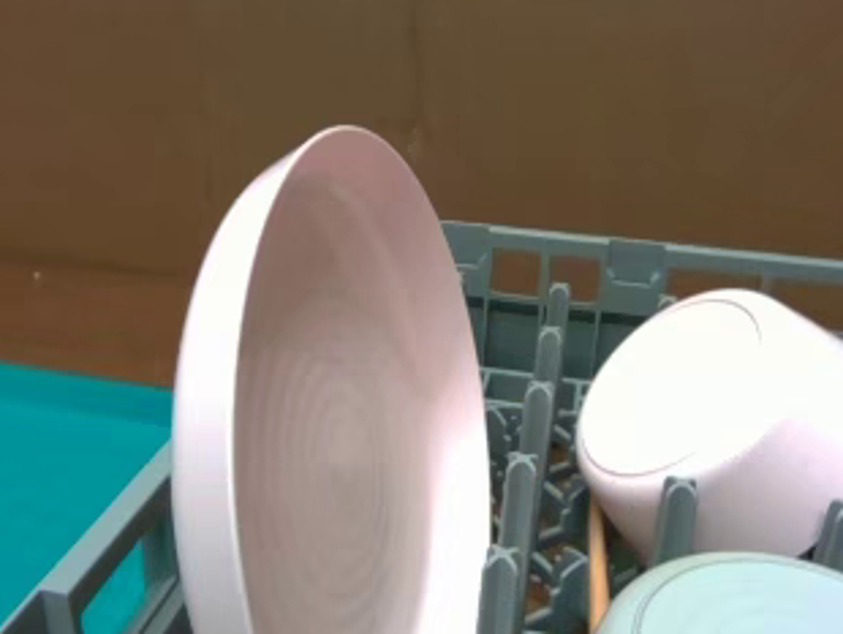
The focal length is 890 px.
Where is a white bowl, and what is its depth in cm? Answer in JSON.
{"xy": [732, 398], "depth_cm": 30.5}
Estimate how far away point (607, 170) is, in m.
0.584
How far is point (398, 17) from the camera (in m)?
0.572
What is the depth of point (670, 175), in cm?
57.6
